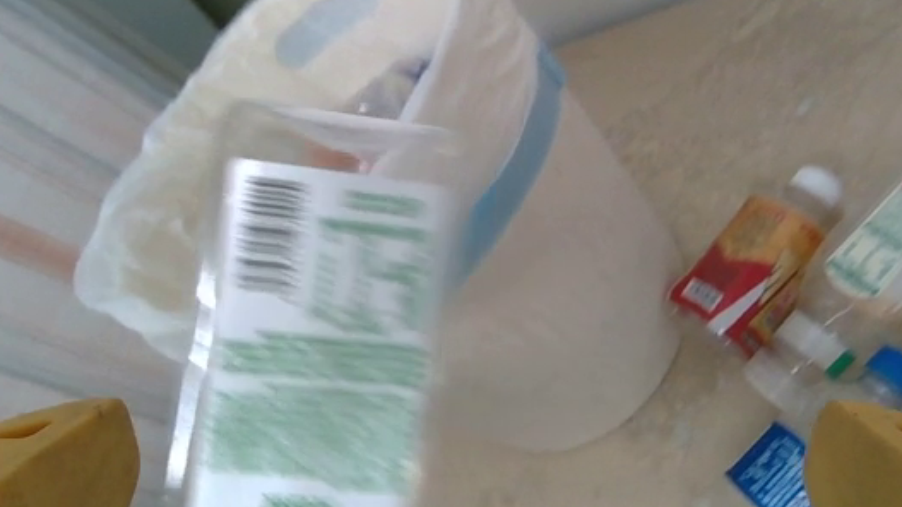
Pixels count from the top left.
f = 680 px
Would the green-labelled bottle at pixel column 315, row 363 need a longer hook than the blue-capped bottle at pixel column 779, row 485 to pull it in to the camera?
no
If the items were listed from top to bottom as they appear in the image, would the green-labelled bottle at pixel column 315, row 363 come after the blue-capped bottle at pixel column 779, row 485?
no
If the arm slides the green-labelled bottle at pixel column 315, row 363 to the left in the image, does that move it away from or toward the blue-capped bottle at pixel column 779, row 485?
away from
